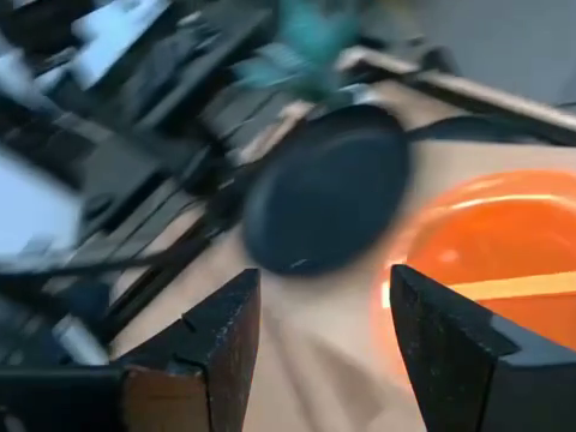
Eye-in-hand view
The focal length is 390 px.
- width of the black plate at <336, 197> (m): 0.172
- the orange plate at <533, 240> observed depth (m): 0.240
